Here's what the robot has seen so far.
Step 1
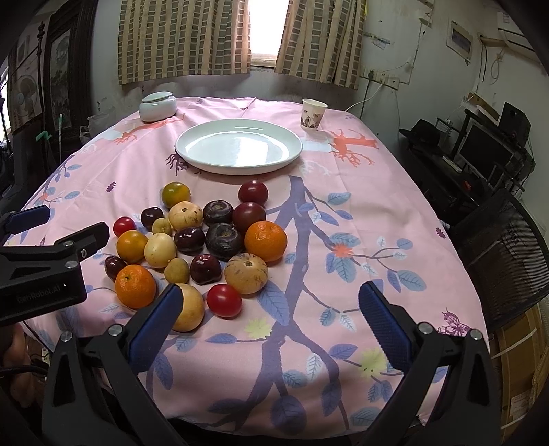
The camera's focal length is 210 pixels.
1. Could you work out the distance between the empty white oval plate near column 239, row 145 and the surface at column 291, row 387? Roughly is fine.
Approximately 42 cm.
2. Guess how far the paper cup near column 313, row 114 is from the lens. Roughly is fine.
52 cm from the camera.
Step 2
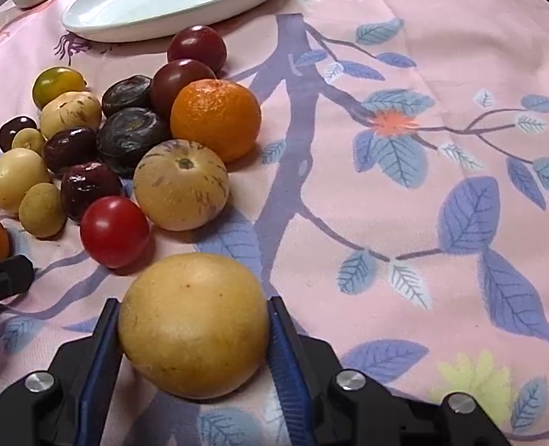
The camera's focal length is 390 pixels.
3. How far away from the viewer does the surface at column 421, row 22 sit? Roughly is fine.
The camera is 26 cm from the surface at column 421, row 22.
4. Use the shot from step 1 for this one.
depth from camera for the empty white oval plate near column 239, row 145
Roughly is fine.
Roughly 42 cm.
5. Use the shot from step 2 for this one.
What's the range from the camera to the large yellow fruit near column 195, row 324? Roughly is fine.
Roughly 9 cm.
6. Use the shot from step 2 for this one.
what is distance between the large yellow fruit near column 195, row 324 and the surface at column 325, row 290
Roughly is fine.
My estimate is 7 cm.
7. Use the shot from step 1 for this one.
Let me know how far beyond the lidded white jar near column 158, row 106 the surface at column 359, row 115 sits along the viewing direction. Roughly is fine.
Estimated 60 cm.
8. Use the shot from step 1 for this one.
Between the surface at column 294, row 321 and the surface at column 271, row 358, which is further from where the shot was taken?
The surface at column 294, row 321 sits farther back.
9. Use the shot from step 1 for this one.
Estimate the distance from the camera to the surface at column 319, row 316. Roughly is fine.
19 cm, roughly.
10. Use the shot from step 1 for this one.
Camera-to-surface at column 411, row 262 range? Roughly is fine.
24 cm or so.
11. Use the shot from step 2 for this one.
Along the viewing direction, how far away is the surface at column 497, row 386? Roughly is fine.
Roughly 10 cm.
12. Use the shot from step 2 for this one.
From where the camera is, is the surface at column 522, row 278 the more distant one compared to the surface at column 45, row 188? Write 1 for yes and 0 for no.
0
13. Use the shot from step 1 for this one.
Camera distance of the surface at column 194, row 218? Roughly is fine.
Maybe 24 cm.
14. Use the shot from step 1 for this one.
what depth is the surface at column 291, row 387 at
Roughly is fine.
That's 13 cm.
